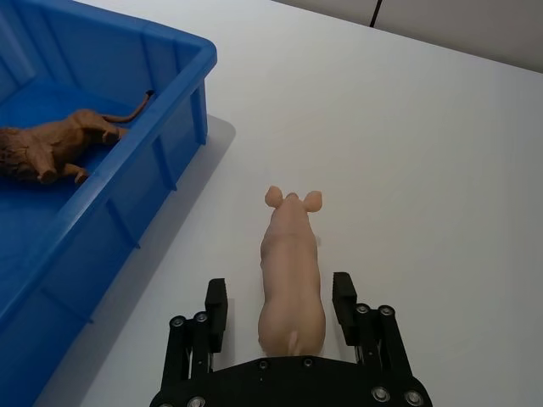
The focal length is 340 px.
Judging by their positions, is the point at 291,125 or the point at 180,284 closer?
the point at 180,284

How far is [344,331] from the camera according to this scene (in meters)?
0.152

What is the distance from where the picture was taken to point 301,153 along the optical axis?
0.866 ft

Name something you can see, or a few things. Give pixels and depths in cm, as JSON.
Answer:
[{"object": "box", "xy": [183, 49], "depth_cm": 21.3}, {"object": "pink doll", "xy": [291, 266], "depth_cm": 15.3}, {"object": "brown doll", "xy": [59, 145], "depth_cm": 21.0}]

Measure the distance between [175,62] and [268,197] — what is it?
11.6 centimetres

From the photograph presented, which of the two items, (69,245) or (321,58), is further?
(321,58)

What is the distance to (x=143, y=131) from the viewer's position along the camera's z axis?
0.168 meters

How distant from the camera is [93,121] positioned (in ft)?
0.745

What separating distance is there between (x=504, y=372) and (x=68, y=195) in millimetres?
283

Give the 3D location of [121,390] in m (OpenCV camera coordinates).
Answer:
(-0.072, 0.091, 0.162)

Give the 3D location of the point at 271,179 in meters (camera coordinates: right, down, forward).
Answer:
(0.001, -0.018, 0.245)

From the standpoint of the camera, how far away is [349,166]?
26.2cm

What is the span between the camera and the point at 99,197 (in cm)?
14.5

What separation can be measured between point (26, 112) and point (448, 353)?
0.335m

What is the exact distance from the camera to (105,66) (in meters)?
0.246

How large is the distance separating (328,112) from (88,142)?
0.634 ft

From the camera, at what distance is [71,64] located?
25.5cm

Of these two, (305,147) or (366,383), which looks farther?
(305,147)
